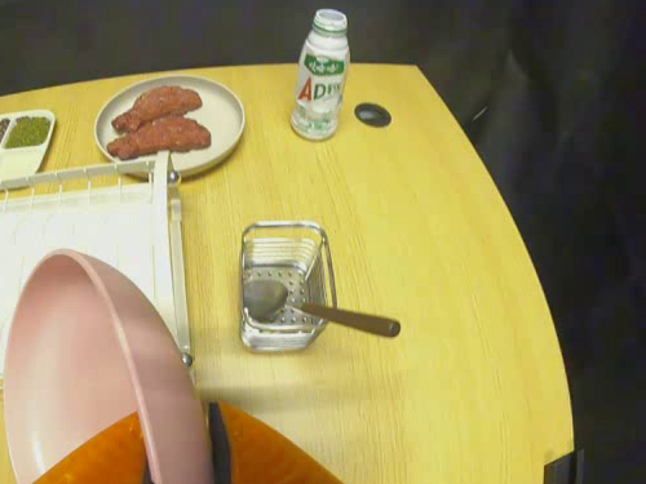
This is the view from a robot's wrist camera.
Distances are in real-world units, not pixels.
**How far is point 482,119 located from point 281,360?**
My estimate is 81.2 centimetres.

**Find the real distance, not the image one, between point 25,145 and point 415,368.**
The distance is about 57.6 centimetres.

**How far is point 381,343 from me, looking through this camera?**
Around 40.7 centimetres.

